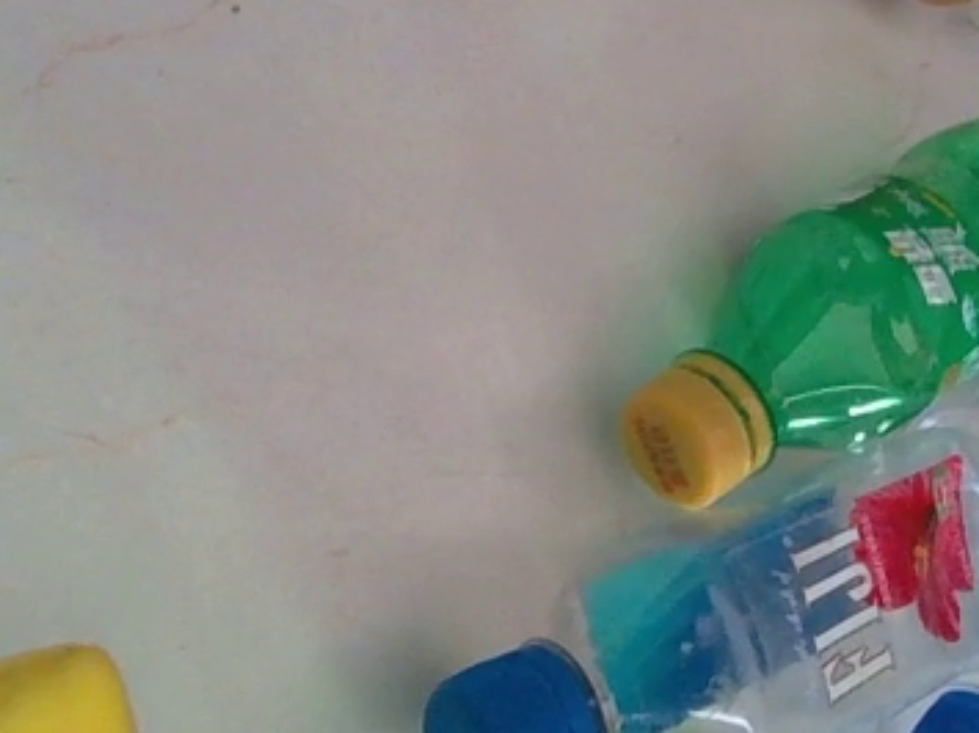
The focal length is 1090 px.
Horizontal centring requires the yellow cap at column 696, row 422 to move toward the left.
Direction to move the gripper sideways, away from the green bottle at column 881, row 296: left.
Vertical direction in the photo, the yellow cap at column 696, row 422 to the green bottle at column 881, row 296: up.
